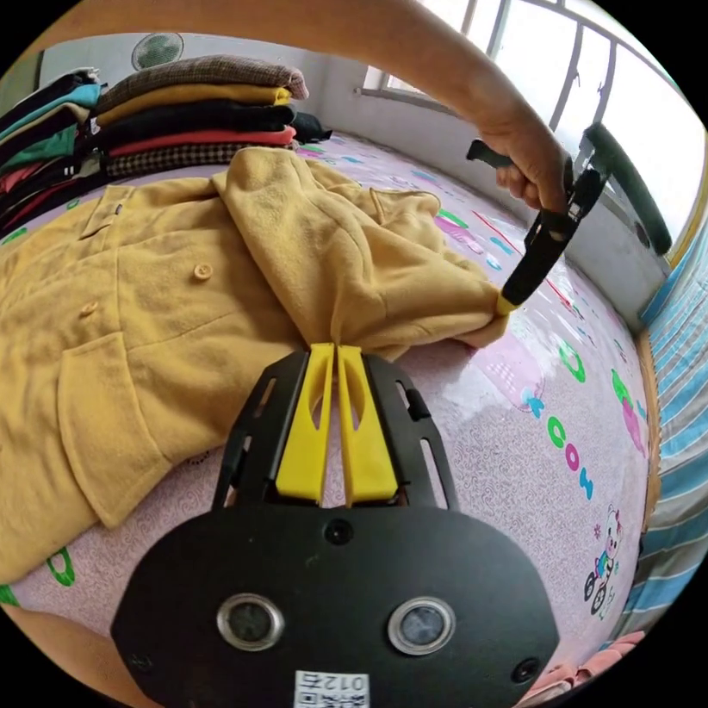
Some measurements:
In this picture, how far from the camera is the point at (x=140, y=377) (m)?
0.149
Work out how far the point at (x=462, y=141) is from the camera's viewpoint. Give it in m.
1.213
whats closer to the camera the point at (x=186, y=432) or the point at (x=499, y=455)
point at (x=186, y=432)
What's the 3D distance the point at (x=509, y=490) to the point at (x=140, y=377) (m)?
0.373
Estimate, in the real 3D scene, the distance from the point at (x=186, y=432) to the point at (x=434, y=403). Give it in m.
0.232
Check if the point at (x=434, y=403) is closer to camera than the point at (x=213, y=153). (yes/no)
yes
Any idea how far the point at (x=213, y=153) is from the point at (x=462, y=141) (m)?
1.690
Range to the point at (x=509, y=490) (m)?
0.209
